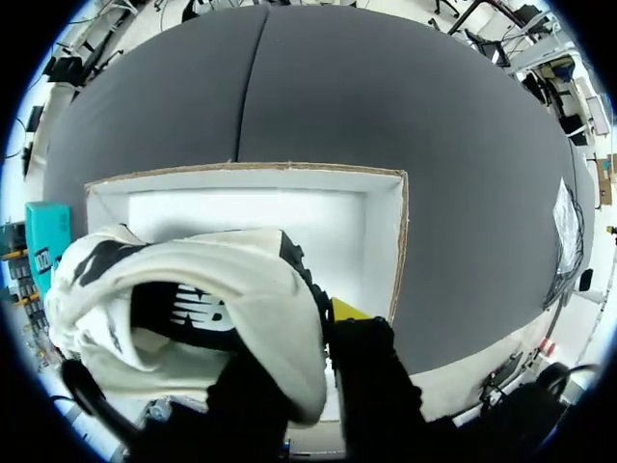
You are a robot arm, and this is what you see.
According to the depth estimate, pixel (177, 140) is 9.0 inches from the camera.
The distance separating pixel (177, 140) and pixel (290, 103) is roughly 6.7 inches.
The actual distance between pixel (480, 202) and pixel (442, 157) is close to 4.1 inches.
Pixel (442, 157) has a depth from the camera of 9.3 inches.
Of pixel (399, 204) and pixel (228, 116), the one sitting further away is pixel (228, 116).
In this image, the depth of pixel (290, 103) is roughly 8.9 inches.
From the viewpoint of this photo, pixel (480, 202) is 9.6 inches away.
